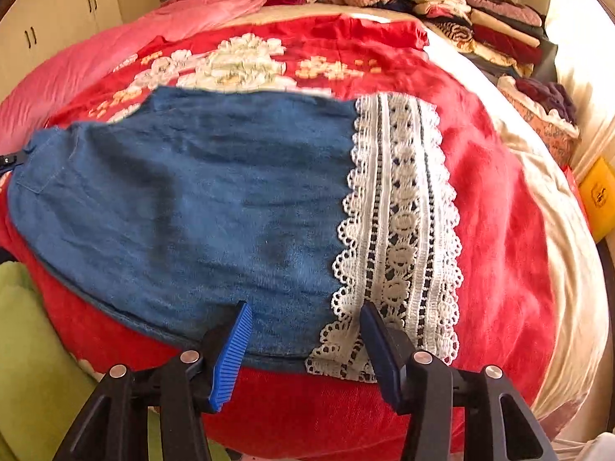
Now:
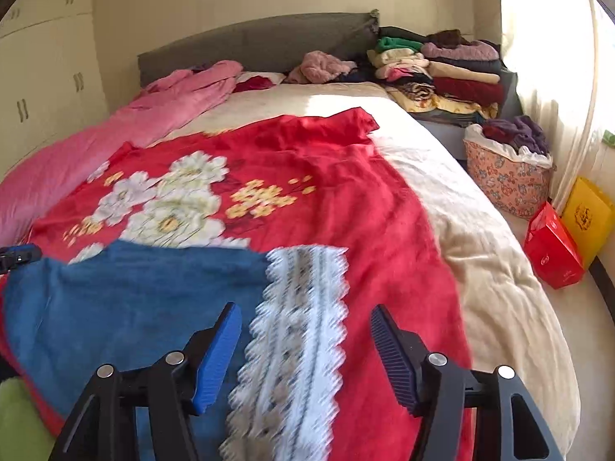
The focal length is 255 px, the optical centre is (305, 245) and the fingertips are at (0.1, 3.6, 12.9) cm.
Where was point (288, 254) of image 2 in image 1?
[377, 96]
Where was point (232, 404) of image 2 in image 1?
[344, 240]
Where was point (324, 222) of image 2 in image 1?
[404, 88]
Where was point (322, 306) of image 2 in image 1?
[424, 143]
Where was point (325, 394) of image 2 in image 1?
[448, 225]
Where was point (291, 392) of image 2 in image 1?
[415, 219]
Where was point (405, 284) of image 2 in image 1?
[483, 148]
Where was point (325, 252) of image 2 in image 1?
[418, 100]
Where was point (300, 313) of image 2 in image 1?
[404, 146]
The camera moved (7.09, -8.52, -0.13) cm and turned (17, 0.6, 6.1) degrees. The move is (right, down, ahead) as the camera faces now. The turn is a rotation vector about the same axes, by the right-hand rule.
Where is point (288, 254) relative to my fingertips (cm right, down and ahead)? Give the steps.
Match in image 1: (377, 96)
Lens distortion: too large to triangulate
Depth by eye ≈ 22.1 cm
Right of the camera = (x - centre x) · depth / focal length = (288 - 305) · 22.1 / 255 = -1.5 cm
Down from the camera = (y - centre y) · depth / focal length = (254 - 245) · 22.1 / 255 = 0.8 cm
From the fingertips = (right, down, depth) - fingertips = (-1.5, 0.8, 22.1) - (0.1, 3.6, 12.9) = (-1.6, -2.8, 9.2) cm
Between the fingers? no
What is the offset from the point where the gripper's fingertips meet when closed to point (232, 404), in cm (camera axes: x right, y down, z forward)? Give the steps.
Match in image 1: (344, 240)
Lens distortion: too large to triangulate
Depth by eye ≈ 14.2 cm
Right of the camera ≈ -4.9 cm
Down from the camera ≈ 10.8 cm
From the fingertips = (right, down, depth) - fingertips = (-4.9, 10.8, 14.2) - (0.1, 3.6, 12.9) = (-5.0, 7.2, 1.3) cm
Between the fingers? no
